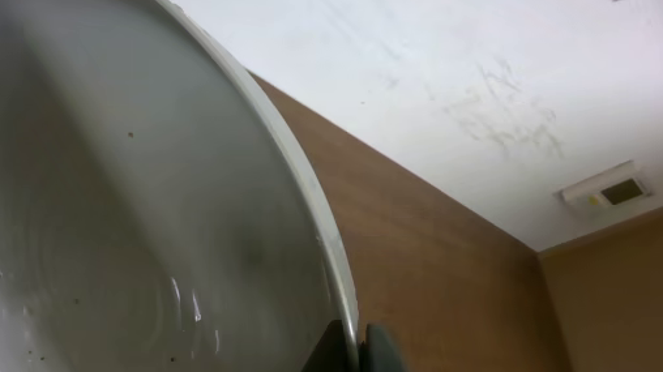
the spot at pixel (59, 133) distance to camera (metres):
0.138
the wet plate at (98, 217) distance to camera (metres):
0.142
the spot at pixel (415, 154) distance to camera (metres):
0.623
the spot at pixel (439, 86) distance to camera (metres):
0.513
